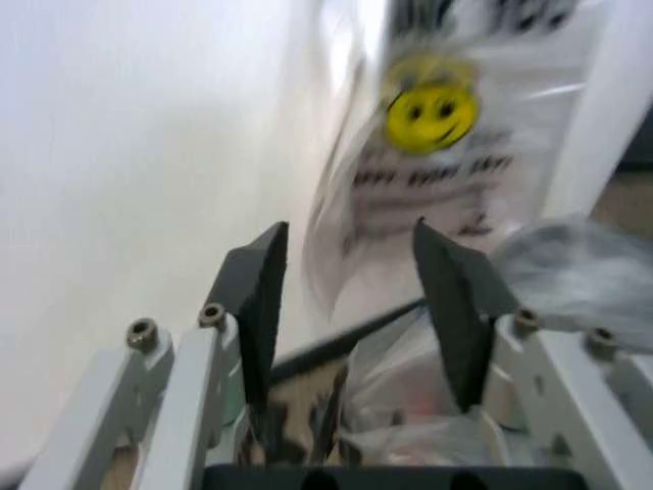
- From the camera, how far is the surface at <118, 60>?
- 0.261 m
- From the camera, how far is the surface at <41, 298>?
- 0.340 m
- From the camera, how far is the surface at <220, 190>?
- 0.352 m
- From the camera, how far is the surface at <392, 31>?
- 0.317 m
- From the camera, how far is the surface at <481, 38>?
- 0.327 m
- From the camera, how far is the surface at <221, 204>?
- 0.361 m
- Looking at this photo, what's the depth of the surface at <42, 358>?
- 0.378 m
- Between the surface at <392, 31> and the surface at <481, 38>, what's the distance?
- 0.090 m
